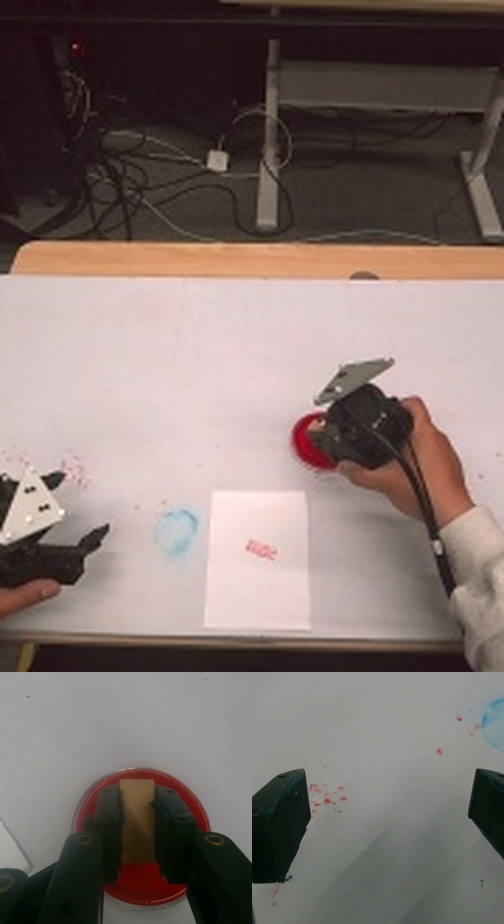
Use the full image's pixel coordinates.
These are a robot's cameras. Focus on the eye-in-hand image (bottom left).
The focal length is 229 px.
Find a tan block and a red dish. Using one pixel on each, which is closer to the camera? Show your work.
Tan block: pixel (136, 824), depth ~ 9.7 cm
Red dish: pixel (142, 881), depth ~ 11.8 cm
Compare the depths: 9.7 < 11.8
Closer to the camera: tan block
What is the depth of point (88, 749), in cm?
15.5
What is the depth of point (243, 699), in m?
0.189
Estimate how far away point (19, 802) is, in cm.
13.8
